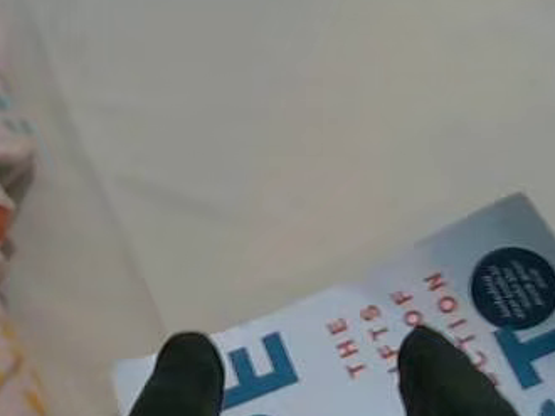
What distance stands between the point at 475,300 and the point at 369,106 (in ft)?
0.613

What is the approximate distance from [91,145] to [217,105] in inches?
3.48

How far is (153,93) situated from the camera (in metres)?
0.486

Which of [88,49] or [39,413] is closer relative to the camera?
[39,413]

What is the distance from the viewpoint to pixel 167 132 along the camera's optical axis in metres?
0.452

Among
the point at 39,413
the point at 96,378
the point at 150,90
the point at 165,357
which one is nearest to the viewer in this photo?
the point at 165,357

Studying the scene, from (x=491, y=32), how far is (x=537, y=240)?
0.794 feet

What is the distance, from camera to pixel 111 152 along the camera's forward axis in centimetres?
44.7

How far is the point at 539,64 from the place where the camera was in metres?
0.430

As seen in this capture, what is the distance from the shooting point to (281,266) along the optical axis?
351 millimetres

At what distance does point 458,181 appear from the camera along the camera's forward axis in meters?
0.371

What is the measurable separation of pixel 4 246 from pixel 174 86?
16.3 centimetres

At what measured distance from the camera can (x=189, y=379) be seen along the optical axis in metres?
0.090

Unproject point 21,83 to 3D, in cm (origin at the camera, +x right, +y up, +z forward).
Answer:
(-19.7, 9.5, 52.7)

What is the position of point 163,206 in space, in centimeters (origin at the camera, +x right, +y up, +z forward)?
(-6.7, 0.0, 40.3)

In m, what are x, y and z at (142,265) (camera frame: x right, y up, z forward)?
(-0.074, -0.032, 0.373)

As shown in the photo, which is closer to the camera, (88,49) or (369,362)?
(369,362)

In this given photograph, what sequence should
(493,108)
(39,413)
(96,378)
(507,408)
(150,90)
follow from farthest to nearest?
(150,90), (493,108), (96,378), (39,413), (507,408)

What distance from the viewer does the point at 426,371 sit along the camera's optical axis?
0.091 metres

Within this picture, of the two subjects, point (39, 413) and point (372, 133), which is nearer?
point (39, 413)

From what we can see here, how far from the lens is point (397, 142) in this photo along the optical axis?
1.317 feet

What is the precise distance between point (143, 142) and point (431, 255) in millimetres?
233

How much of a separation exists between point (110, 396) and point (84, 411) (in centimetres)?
1.3
